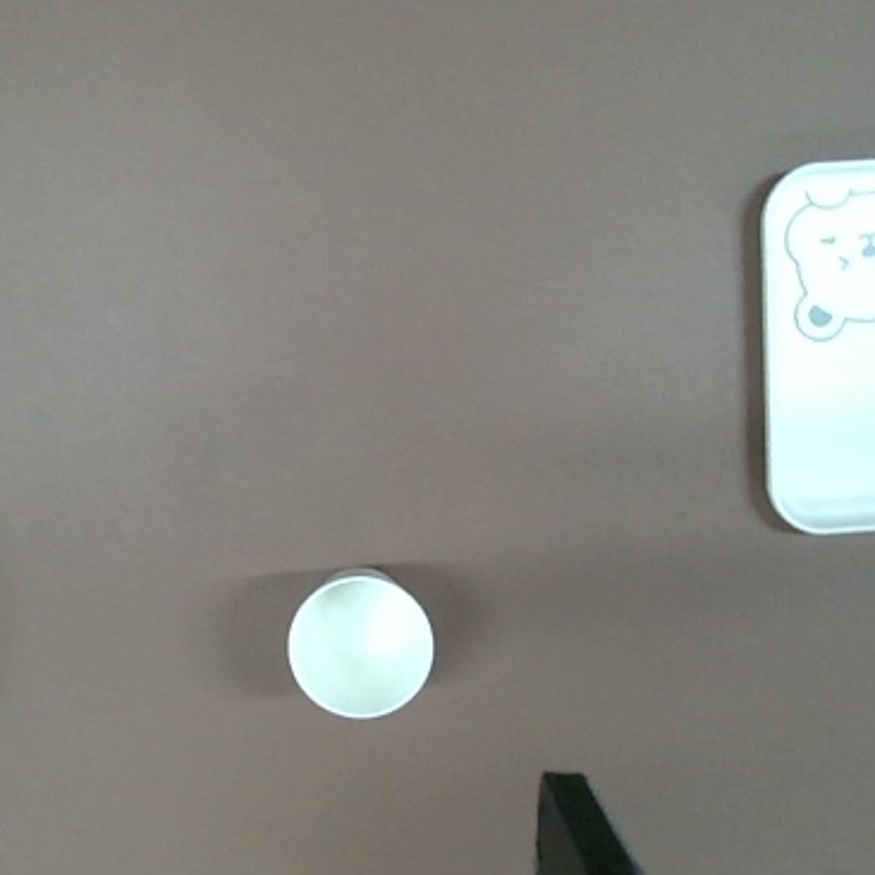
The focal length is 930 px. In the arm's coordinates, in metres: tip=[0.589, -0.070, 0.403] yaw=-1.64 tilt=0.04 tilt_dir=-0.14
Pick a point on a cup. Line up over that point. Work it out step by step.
Cup: at (359, 634)
Spot straight below the gripper: (306, 538)
Offset right in the picture ≈ 0.031 m
Offset up in the picture ≈ -0.051 m
Picture right, in the arm's axes = (cos(yaw), sin(yaw)) = (cos(-1.64), sin(-1.64)) = (-0.069, -0.998)
Picture up, in the arm's axes = (-sin(yaw), cos(yaw)) = (0.998, -0.069)
Move = offset right × picture right + offset up × picture up = 0.031 × (-0.069, -0.998) + (-0.051) × (0.998, -0.069) = (-0.053, -0.027) m
Goal = tip + move = (0.589, -0.070) + (-0.053, -0.027) = (0.536, -0.097) m
Length of the move = √((-0.053)² + (-0.027)²) = 0.059 m
Lined up already (within 0.02 m)? 0.059 ≥ 0.02, so no
